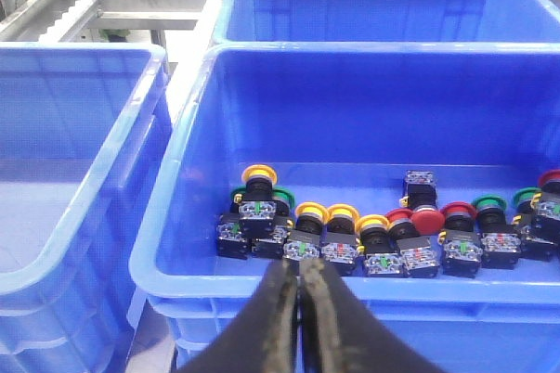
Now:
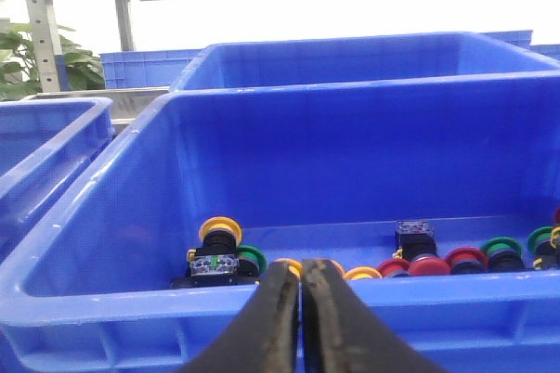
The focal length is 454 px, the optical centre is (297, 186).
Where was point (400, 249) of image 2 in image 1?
[406, 196]
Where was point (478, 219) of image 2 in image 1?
[477, 167]
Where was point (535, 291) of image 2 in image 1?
[492, 296]
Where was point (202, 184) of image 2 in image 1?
[241, 124]
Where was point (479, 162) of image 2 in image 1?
[486, 122]
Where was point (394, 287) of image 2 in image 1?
[401, 285]
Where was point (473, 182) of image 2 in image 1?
[478, 137]
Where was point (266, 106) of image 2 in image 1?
[302, 63]
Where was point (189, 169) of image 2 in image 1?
[231, 113]
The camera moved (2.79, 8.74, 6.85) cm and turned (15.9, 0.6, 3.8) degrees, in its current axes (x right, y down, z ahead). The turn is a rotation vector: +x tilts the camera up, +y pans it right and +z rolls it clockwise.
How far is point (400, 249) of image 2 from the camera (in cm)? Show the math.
In image 1: (406, 196)
Lens distortion: small
Corrected for the turn = (406, 196) rotated by (-15.9, -0.6, -3.8) degrees = (410, 318)
Disparity in y = 318 − 249 = 69 px
Pixels from centre = 318 − 186 = 132 px
Depth = (focal length × move down − pixels from centre × move ahead) ÷ disparity = (454 × 8.74 − 132 × 6.85) ÷ 69 = (3967.96 − 904.2) ÷ 69 = 3063.76 ÷ 69 = 44.4 cm
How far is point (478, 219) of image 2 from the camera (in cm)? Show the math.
In image 1: (477, 167)
Lens distortion: small
Corrected for the turn = (477, 167) rotated by (-15.9, -0.6, -3.8) degrees = (478, 283)
Disparity in y = 283 − 219 = 64 px
Pixels from centre = 283 − 186 = 97 px
Depth = (focal length × move down − pixels from centre × move ahead) ÷ disparity = (454 × 8.74 − 97 × 6.85) ÷ 64 = (3967.96 − 664.45) ÷ 64 = 3303.51 ÷ 64 = 51.6 cm
